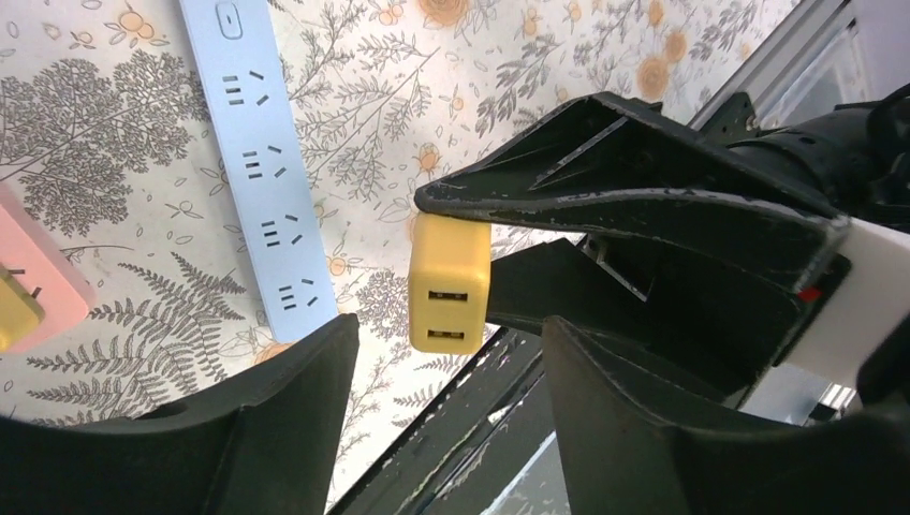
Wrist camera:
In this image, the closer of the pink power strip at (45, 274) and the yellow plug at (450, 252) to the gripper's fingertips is the yellow plug.
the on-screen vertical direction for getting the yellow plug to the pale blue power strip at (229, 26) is up
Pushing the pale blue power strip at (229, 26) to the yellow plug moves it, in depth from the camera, closer
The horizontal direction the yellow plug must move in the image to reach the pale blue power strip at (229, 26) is left.
